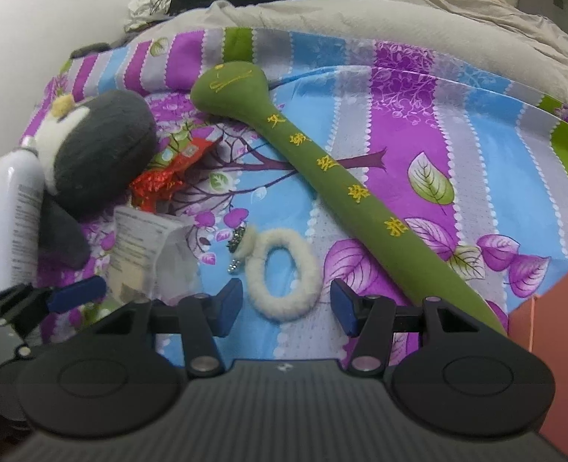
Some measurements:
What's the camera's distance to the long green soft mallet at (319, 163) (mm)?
Depth: 209 millimeters.
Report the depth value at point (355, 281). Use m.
Point (355, 281) sits about 0.175 meters away.
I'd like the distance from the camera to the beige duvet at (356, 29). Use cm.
Somewhere near 28.5 centimeters.
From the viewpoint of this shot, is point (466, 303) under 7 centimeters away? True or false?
False.
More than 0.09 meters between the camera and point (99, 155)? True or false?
True.
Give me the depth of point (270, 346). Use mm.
It's 158 millimeters away.
